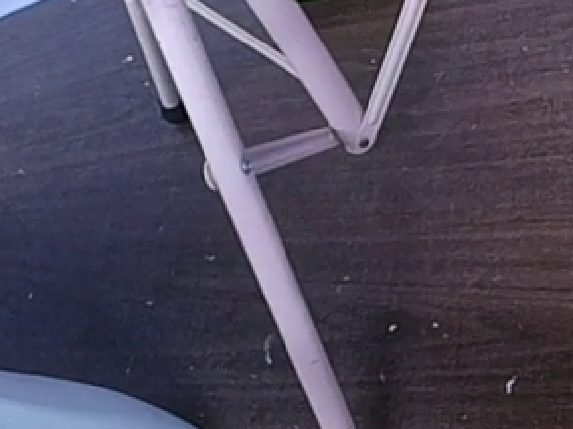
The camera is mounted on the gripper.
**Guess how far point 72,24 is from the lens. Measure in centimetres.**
The camera is 69.3 centimeters from point 72,24.

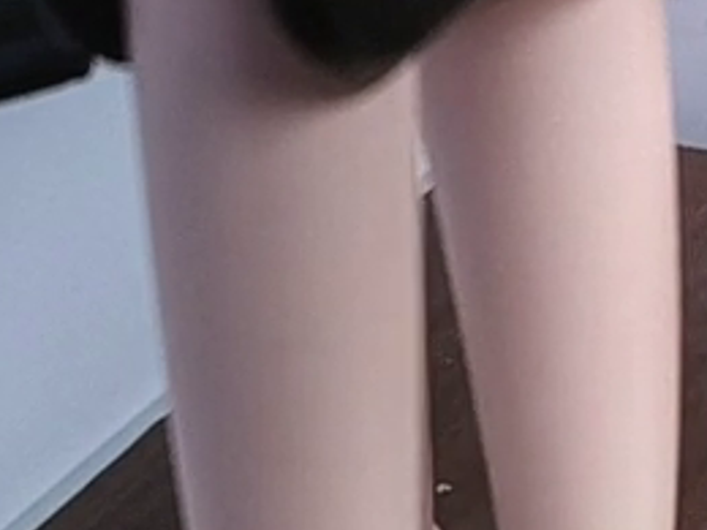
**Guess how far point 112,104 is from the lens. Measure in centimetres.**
The camera is 45.0 centimeters from point 112,104.

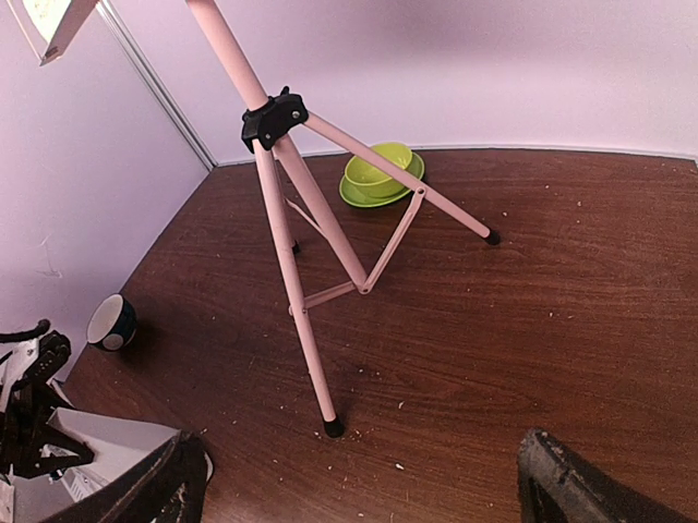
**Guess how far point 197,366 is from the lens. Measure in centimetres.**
The camera is 51.4 centimeters from point 197,366.

